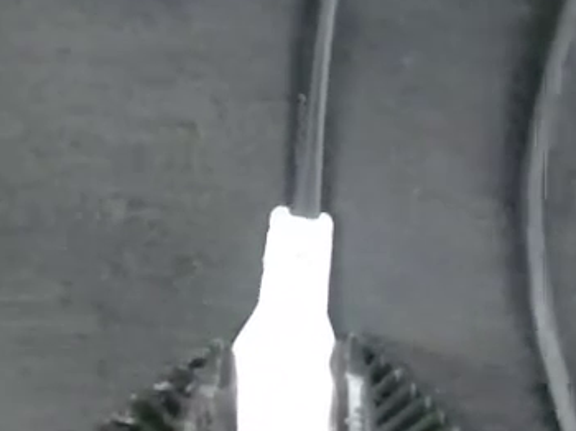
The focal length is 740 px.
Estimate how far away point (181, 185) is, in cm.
10.8
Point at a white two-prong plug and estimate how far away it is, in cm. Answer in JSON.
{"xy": [283, 347], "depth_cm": 12.1}
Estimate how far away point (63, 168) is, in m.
0.11
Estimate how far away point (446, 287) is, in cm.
11.5
